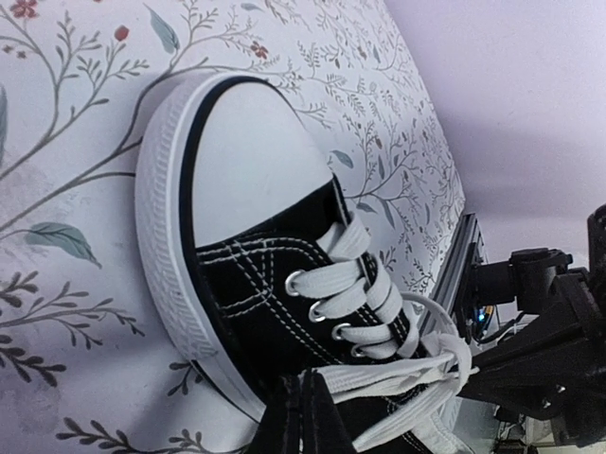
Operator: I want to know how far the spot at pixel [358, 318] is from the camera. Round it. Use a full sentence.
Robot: The z-distance from the camera to the spot at pixel [358, 318] is 0.12 meters.
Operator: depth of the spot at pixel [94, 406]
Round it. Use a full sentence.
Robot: Relative to the camera, the spot at pixel [94, 406] sits at a depth of 0.08 meters.
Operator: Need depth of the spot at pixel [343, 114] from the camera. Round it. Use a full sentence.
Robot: The estimated depth of the spot at pixel [343, 114] from the camera is 0.24 meters.
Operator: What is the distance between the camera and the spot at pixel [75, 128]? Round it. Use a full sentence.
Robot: Seen from the camera, the spot at pixel [75, 128] lies at a depth of 0.09 meters.
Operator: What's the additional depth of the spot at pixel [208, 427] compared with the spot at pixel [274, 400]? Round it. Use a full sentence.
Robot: The depth offset of the spot at pixel [208, 427] relative to the spot at pixel [274, 400] is 0.03 meters.
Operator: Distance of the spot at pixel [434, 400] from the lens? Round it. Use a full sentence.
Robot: The spot at pixel [434, 400] is at a depth of 0.11 meters.
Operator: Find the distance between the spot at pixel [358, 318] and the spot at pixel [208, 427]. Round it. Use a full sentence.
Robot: Between the spot at pixel [358, 318] and the spot at pixel [208, 427], the distance is 0.07 meters.
